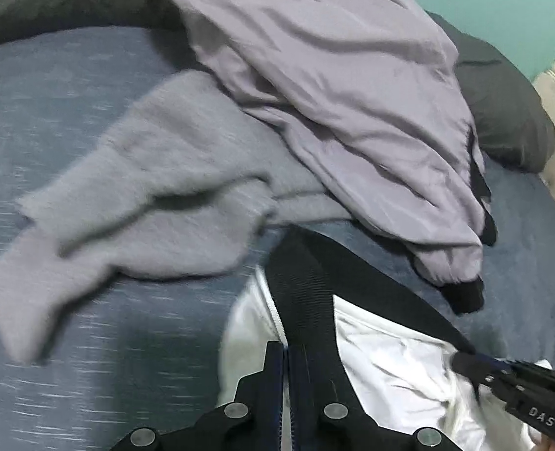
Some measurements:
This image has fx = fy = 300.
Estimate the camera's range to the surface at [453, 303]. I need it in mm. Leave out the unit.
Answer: 244
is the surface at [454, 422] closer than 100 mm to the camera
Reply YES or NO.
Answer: NO
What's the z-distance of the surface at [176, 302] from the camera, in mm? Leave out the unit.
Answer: 153
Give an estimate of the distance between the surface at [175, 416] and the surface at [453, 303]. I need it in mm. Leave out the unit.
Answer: 252
